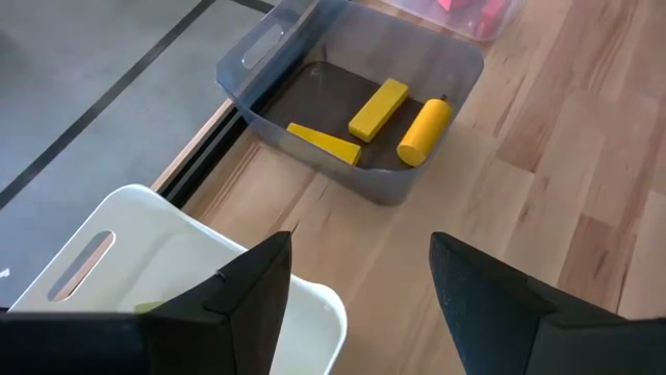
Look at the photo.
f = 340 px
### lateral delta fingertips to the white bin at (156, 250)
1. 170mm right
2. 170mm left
2. 170mm left

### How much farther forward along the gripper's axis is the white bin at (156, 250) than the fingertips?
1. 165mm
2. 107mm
1. 165mm

